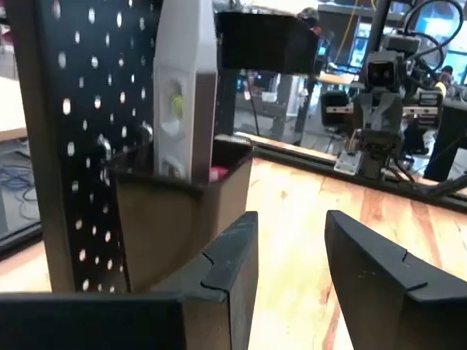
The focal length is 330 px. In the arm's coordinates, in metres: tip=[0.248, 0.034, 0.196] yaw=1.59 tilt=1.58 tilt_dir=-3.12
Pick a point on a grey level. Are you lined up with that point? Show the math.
Grey level: at (187, 70)
Going straight down, the gripper lands: below the picture
Gap right in the picture ≈ -0.057 m
Gap up in the picture ≈ 0.079 m
Picture right, in the arm's axes = (cos(yaw), sin(yaw)) = (cos(1.59), sin(1.59)) = (-0.019, 1.000)
Picture up, in the arm's axes = (-sin(yaw), cos(yaw)) = (-1.000, -0.019)
Move = gap right × picture right + gap up × picture up = -0.057 × (-0.019, 1.000) + 0.079 × (-1.000, -0.019) = (-0.078, -0.059) m
Target = tip + move = (0.248, 0.034) + (-0.078, -0.059) = (0.170, -0.025) m
Distance to move = √((-0.078)² + (-0.059)²) = 0.098 m
Lined up (within 0.02 m)? 0.098 ≥ 0.02, so no
